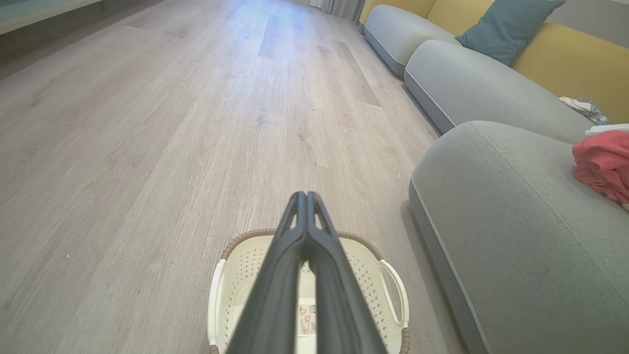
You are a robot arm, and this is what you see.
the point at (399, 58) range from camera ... 1763 mm
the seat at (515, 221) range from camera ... 409 mm
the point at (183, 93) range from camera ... 938 mm
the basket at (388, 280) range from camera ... 423 mm
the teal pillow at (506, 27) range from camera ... 1466 mm
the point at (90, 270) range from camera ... 442 mm
